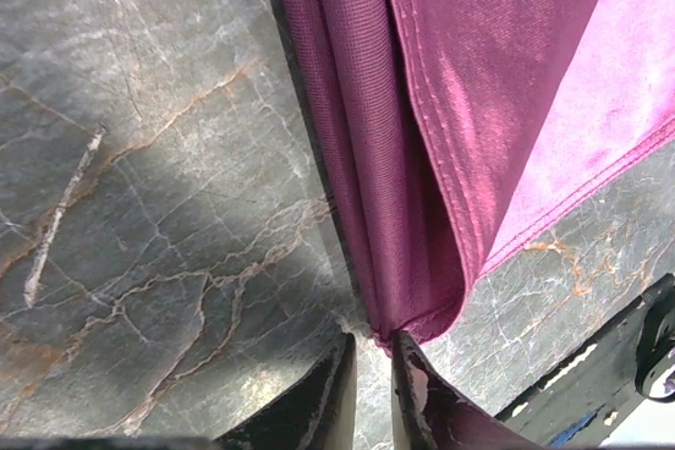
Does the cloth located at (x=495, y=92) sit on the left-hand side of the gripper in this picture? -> No
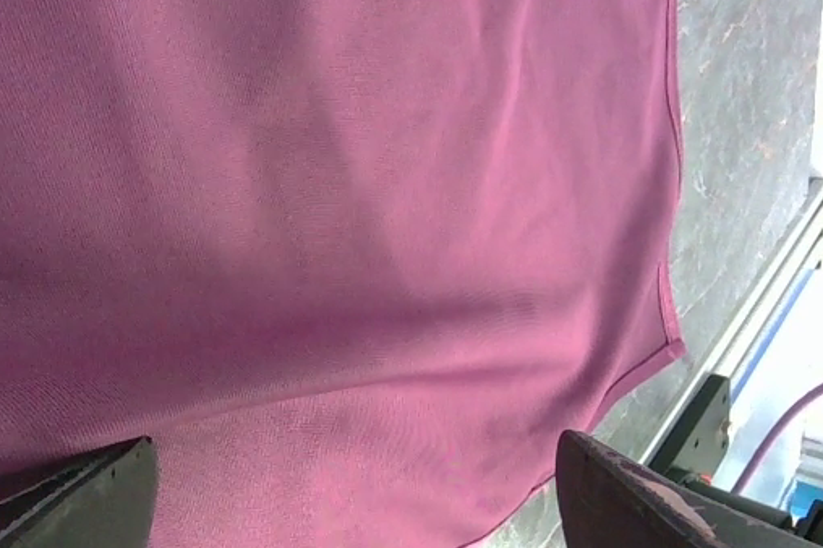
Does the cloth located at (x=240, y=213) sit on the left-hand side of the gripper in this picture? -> Yes
